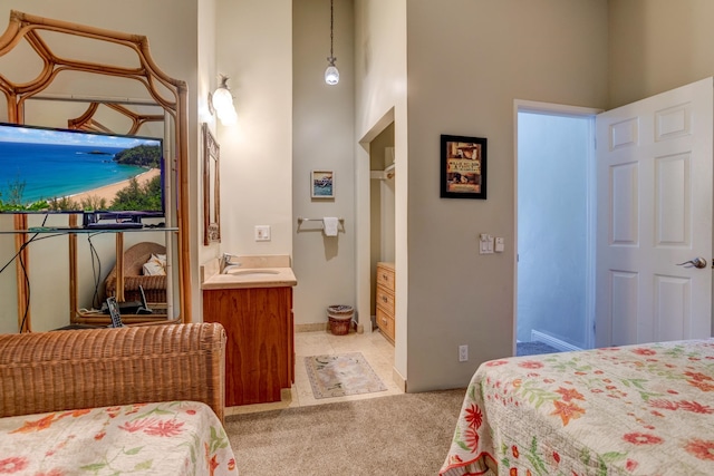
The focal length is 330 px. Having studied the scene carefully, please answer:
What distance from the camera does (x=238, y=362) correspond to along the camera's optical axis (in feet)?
7.04

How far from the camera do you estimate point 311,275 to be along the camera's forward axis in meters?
3.78

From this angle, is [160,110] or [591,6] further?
[591,6]

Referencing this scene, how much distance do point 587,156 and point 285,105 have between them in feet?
8.85

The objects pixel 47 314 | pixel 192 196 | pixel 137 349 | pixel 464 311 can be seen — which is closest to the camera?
pixel 137 349

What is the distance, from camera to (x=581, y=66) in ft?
8.55

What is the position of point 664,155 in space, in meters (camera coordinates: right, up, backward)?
(2.03, 0.55, -2.20)

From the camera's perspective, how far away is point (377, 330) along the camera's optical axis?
3779 millimetres

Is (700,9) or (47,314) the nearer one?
(47,314)

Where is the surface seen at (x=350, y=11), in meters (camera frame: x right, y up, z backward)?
(-0.07, 2.60, -3.82)

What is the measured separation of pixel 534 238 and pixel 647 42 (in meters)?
1.83

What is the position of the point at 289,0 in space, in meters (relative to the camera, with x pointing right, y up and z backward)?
(-0.63, 2.23, -3.12)

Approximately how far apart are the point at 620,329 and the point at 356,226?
250 centimetres

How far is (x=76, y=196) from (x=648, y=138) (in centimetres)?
331

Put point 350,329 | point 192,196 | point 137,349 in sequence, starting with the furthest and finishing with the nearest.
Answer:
1. point 350,329
2. point 192,196
3. point 137,349

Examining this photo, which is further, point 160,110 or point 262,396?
point 262,396

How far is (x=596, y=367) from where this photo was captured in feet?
3.74

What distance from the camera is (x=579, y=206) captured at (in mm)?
2984

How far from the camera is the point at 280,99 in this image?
310cm

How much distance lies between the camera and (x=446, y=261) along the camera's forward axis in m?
2.33

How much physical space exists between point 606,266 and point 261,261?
111 inches

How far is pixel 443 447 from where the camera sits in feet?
5.62

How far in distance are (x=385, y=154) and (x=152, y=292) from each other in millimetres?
2936
